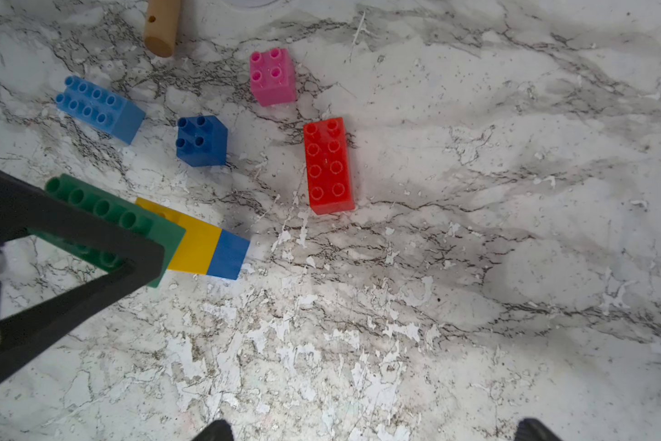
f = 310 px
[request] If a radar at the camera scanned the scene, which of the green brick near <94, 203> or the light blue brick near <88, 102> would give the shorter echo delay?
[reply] the green brick
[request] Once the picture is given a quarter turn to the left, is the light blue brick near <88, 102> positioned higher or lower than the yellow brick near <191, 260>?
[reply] lower
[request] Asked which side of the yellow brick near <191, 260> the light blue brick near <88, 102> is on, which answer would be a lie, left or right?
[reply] right
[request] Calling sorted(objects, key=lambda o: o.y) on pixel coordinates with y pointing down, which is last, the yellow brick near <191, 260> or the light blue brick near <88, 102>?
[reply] the yellow brick
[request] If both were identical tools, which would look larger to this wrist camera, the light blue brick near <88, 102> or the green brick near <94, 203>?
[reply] the green brick
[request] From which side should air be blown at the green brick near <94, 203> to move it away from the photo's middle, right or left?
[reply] right
